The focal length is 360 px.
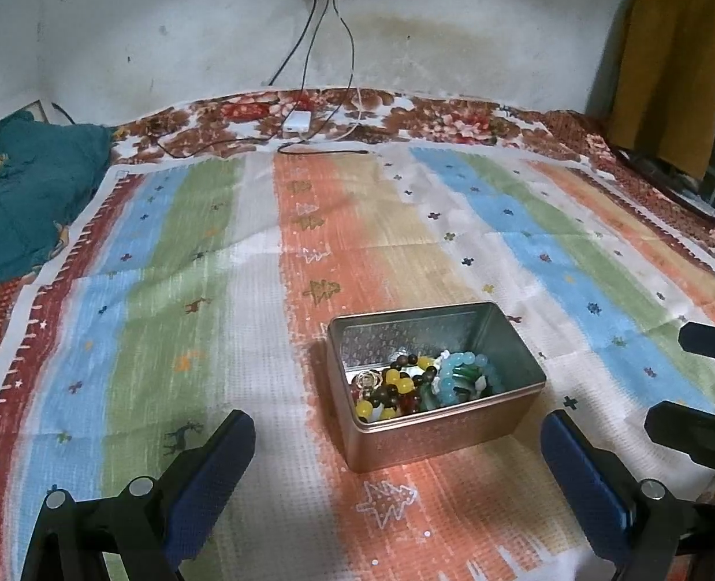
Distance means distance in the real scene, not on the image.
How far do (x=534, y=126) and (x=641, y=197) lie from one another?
17.15 inches

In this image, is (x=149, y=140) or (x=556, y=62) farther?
(x=556, y=62)

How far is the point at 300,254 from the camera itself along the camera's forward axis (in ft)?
1.434

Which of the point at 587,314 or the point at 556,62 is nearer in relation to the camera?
the point at 587,314

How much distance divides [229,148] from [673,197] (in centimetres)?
134.2

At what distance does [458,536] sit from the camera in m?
0.185

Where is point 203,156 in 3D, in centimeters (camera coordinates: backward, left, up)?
(-72.1, 35.7, 30.9)

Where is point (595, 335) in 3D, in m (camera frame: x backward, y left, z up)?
(-0.346, -0.276, -0.049)

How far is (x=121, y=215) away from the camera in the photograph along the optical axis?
0.522 m

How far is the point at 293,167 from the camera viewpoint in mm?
653

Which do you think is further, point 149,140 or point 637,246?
point 149,140

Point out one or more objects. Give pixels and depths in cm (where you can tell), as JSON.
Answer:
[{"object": "striped cloth", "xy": [298, 294], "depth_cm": 38.2}, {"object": "pale blue bead bracelet", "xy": [469, 377]}, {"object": "floral cover", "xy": [449, 120], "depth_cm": 95.9}, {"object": "teal pillow", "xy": [4, 195]}, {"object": "white charger", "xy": [297, 122], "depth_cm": 87.4}, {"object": "open tin box", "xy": [436, 384], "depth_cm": 28.5}]

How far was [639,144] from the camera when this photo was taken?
37.16 inches

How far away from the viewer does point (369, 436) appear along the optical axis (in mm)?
196

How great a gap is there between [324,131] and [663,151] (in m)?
1.130

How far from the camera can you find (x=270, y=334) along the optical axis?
0.330m

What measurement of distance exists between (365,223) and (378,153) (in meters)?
0.326

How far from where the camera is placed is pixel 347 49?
36.15 inches
